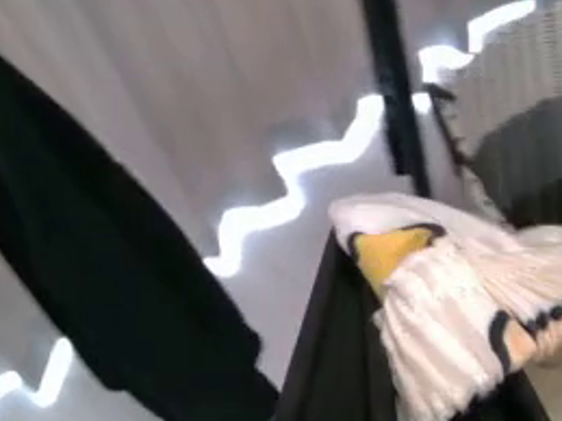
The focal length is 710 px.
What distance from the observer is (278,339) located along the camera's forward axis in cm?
129.0

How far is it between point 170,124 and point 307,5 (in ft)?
1.177

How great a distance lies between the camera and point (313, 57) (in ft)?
4.804

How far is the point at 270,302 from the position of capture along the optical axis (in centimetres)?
135.4

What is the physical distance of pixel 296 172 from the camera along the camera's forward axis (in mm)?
1555

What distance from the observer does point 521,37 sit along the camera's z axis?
3.296ft

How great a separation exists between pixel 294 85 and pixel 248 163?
0.185 meters

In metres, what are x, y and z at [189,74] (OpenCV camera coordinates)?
(-0.163, -0.244, 1.308)

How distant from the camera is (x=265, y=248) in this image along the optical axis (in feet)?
4.760

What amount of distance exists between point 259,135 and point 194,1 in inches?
12.44

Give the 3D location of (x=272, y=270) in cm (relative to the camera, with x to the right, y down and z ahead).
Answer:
(-1.6, 11.9, 140.8)

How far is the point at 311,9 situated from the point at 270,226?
44.3 cm

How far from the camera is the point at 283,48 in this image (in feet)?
4.643

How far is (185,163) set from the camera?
4.514ft

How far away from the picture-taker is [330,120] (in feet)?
5.169

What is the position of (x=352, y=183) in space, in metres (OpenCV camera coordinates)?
(0.153, -0.057, 1.507)

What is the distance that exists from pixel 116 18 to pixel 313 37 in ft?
1.384
